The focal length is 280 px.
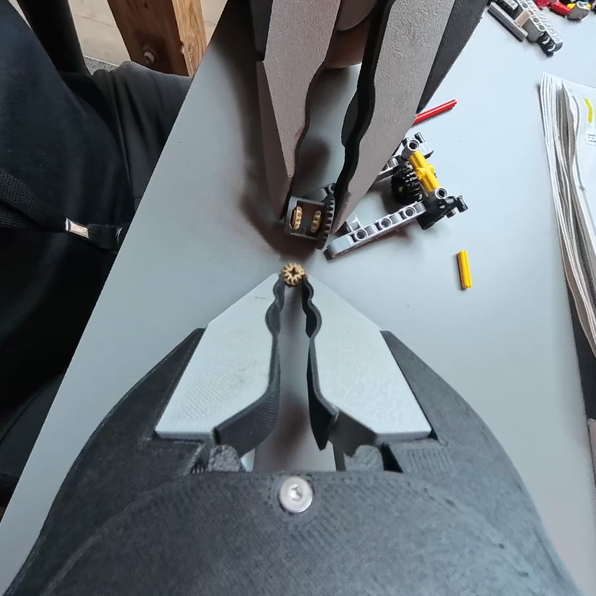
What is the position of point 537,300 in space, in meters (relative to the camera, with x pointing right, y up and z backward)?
(0.148, -0.002, -0.174)

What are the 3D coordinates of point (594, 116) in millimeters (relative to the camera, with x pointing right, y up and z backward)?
(222, 135, -214)

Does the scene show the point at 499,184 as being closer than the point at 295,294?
No

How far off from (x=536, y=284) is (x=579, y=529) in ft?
0.43

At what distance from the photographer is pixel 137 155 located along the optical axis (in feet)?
0.91

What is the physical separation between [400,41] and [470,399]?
171 millimetres

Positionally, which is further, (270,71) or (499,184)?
(499,184)

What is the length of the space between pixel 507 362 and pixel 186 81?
1.347 feet

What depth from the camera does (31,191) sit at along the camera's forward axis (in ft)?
0.46

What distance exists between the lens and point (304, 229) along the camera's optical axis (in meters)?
0.15

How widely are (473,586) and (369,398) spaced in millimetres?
36

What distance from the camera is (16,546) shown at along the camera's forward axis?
109 mm

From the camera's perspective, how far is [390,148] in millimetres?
132

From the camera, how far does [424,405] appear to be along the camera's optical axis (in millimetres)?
70

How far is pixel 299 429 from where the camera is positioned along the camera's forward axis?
0.445 ft

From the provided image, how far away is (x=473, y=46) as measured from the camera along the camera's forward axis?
224mm

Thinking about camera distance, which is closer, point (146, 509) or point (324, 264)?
point (146, 509)
